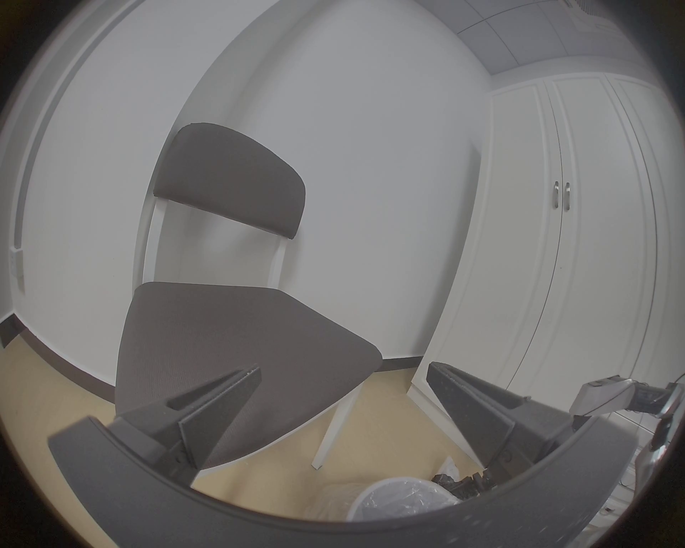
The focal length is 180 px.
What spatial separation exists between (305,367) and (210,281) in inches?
21.09

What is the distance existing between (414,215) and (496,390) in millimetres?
915

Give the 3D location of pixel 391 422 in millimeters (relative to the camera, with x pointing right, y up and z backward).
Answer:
(207, -620, -631)

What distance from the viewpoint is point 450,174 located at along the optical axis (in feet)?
2.942

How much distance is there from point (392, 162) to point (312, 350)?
821 mm

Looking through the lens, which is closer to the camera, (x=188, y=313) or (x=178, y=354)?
(x=178, y=354)

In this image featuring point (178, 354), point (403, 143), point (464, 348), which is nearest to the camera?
point (178, 354)

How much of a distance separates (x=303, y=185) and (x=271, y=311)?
1.248ft

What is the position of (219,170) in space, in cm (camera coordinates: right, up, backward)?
(-26.5, 22.7, -32.2)

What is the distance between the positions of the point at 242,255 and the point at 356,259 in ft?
1.460

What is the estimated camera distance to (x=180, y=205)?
44.5cm

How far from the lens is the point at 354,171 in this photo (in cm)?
68.2

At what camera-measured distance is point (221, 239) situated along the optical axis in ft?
1.781

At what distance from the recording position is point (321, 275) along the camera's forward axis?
2.400 feet

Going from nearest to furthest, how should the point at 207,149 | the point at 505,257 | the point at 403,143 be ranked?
the point at 207,149 < the point at 505,257 < the point at 403,143

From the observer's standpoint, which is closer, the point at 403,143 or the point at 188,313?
the point at 188,313

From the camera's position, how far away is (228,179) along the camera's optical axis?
1.122ft

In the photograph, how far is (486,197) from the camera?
0.665 meters

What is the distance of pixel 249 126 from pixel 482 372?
1.232 meters

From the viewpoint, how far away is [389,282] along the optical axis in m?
0.877

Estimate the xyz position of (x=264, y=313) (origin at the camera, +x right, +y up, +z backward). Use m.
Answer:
(-0.151, -0.075, -0.340)

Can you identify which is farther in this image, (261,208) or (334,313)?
(334,313)

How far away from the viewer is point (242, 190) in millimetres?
377
